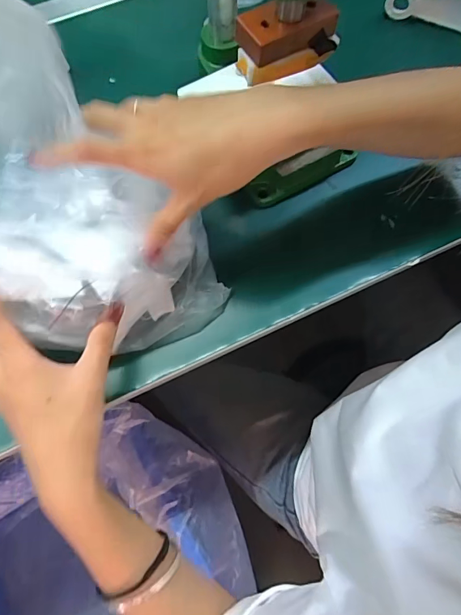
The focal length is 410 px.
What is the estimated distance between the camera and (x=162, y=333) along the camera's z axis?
34.3 centimetres

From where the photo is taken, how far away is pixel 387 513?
26.0 cm

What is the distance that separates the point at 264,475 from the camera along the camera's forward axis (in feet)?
1.958

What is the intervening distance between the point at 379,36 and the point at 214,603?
59.7cm

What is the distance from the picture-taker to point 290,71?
0.329m

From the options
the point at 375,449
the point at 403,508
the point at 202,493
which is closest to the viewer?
the point at 403,508

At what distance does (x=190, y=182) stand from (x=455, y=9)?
1.329 feet

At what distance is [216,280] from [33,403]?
0.170 meters

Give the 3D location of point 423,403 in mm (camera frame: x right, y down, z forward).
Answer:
(142, 70, 308)

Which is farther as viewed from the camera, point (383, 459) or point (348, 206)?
point (348, 206)

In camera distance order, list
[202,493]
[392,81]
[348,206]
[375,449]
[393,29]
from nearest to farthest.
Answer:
[392,81]
[375,449]
[348,206]
[393,29]
[202,493]

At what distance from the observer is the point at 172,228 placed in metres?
0.302

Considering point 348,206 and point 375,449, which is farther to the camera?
point 348,206

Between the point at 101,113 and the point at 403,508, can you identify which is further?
the point at 101,113

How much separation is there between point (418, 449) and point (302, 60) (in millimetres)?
303

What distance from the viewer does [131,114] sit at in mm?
289

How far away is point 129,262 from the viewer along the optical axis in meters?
0.303

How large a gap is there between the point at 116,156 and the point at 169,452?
42.4 cm

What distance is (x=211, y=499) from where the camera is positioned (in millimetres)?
587

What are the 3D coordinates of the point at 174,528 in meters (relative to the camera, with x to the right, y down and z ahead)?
(-0.073, 0.286, 0.544)

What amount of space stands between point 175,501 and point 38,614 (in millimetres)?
477

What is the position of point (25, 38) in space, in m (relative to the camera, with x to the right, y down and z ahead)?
(-0.135, -0.178, 0.264)

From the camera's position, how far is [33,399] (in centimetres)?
27.3
